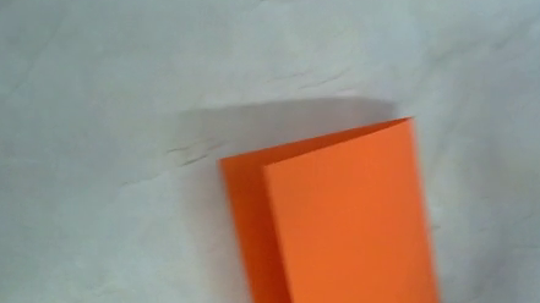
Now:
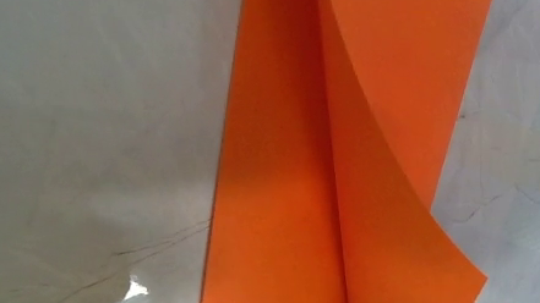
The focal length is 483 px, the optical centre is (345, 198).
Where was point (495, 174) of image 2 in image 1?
[488, 250]
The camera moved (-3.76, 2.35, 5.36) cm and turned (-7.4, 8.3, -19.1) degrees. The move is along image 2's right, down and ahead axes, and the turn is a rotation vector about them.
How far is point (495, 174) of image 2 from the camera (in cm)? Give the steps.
Same point in image 1: (488, 250)
Lens distortion: small
With the camera's turn undone = (488, 250) rotated by (7.4, -8.3, 19.1) degrees = (401, 219)
Disparity in x = 401 - 495 = -94 px
Pixels from centre = 401 - 345 = 56 px
Depth = (focal length · move right - pixels from centre · move ahead) / disparity = (483 · (-3.76) - 56 · 5.36) / (-94) = (-1816.08 - 300.16) / (-94) = -2116.24 / (-94) = 22.5 cm
